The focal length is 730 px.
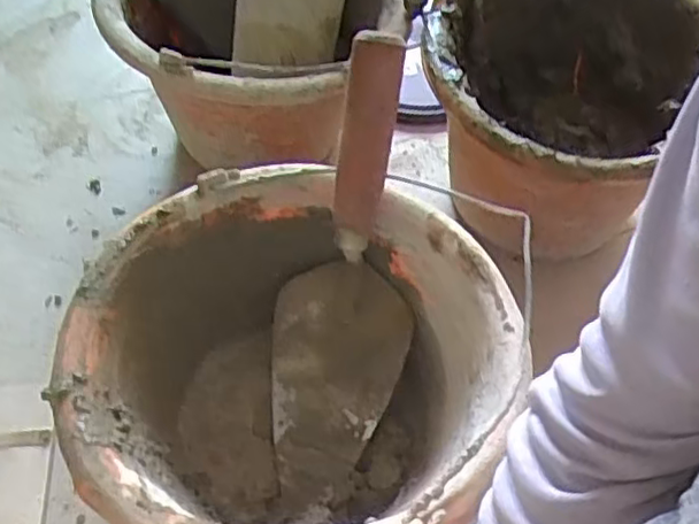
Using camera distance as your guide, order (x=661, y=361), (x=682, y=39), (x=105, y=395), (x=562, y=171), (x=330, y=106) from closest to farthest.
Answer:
1. (x=661, y=361)
2. (x=105, y=395)
3. (x=562, y=171)
4. (x=330, y=106)
5. (x=682, y=39)

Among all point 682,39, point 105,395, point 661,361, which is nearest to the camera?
point 661,361

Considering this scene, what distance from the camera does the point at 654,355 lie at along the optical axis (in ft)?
0.828

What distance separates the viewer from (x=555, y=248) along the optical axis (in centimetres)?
60.2

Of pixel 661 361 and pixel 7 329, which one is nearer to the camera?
pixel 661 361

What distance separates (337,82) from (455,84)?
0.084 meters

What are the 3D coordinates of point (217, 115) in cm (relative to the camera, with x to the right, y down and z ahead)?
(-10.1, -11.2, 56.2)

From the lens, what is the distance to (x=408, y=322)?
0.482 meters

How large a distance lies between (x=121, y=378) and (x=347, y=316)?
0.153m

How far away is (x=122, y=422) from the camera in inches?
15.72

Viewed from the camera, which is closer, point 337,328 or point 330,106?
point 337,328

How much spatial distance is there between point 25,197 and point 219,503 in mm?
328

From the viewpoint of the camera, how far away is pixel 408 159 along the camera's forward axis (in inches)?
27.79

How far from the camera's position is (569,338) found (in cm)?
72.6

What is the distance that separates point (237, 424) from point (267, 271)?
0.105 metres

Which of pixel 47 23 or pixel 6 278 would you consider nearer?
pixel 6 278

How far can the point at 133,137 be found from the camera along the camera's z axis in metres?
0.686

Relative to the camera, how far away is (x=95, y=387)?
0.392 m

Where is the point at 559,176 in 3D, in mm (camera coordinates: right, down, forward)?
(140, -57, 489)

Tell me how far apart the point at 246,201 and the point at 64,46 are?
1.249 feet

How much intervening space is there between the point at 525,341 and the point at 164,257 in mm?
224

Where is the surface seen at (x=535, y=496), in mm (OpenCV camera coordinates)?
(76, 96, 300)

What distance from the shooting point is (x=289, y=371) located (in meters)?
0.492
